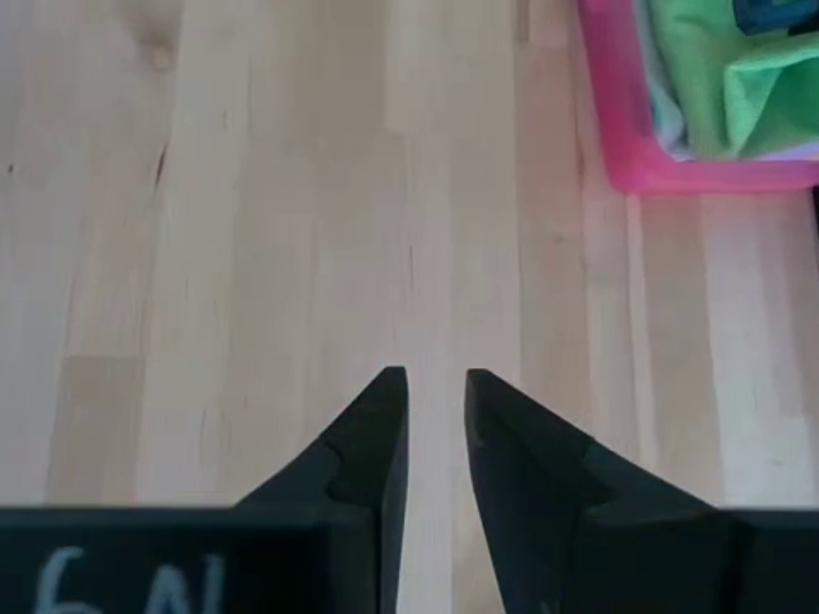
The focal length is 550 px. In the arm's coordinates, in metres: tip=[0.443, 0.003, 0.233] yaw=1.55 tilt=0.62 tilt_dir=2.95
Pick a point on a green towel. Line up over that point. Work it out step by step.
Green towel: pixel (772, 87)
Going straight down, the gripper lands at: (355, 430)
Gap right in the image ≈ 0.256 m
Gap up in the image ≈ 0.212 m
Image right, in the arm's axes = (cos(yaw), sin(yaw)) = (cos(1.55), sin(1.55)) = (0.021, 1.000)
Image up, in the arm's axes = (-sin(yaw), cos(yaw)) = (-1.000, 0.021)
Move = gap right * image right + gap up * image up = 0.256 * (0.021, 1.000) + 0.212 * (-1.000, 0.021) = (-0.207, 0.260) m
New position = tip + move = (0.443, 0.003) + (-0.207, 0.260) = (0.236, 0.263) m
Length of the move = sqrt((-0.207)^2 + 0.260^2) = 0.332 m
Lined up already (within 0.02 m)? 0.332 >= 0.02, so no
